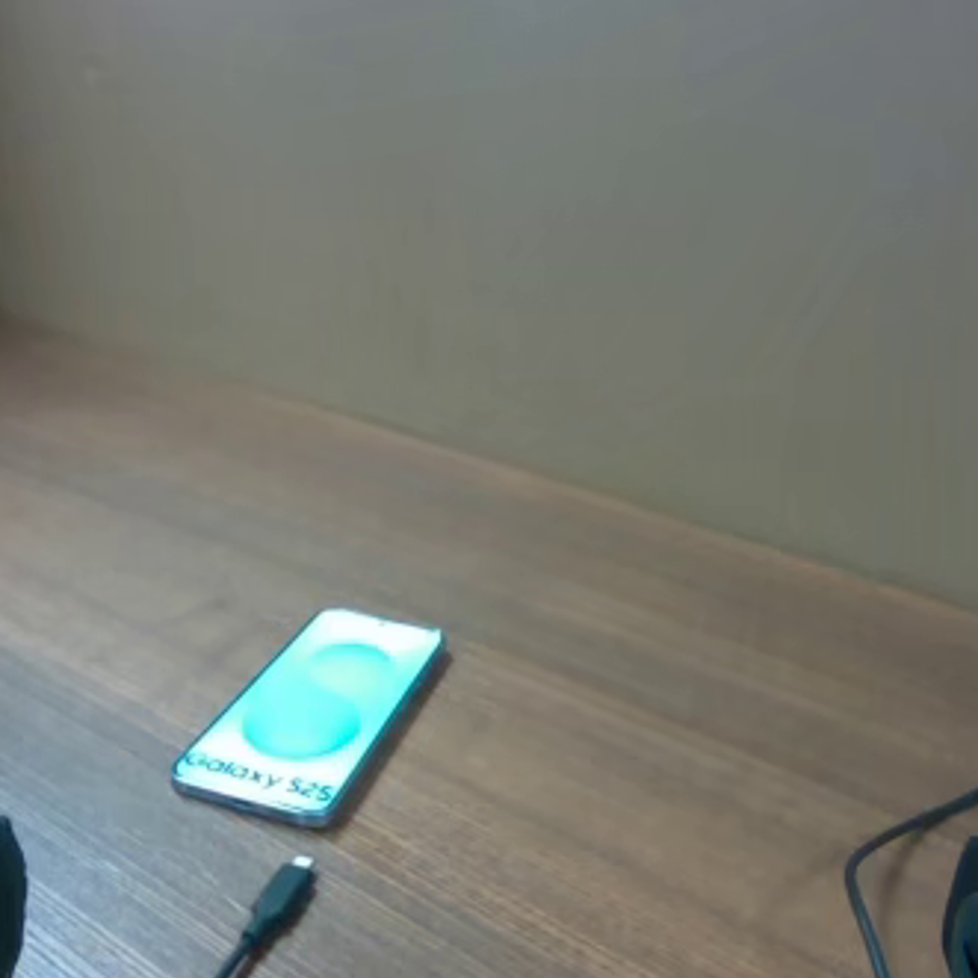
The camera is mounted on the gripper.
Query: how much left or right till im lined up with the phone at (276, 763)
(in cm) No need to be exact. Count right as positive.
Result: -9
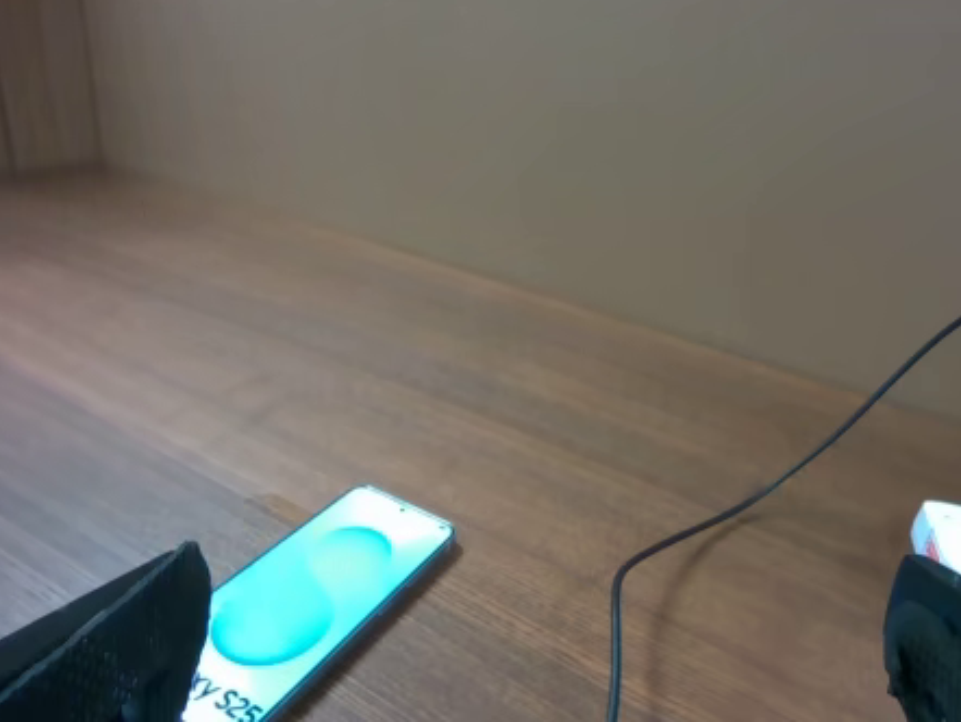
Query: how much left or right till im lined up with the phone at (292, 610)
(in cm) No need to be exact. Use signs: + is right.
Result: -11
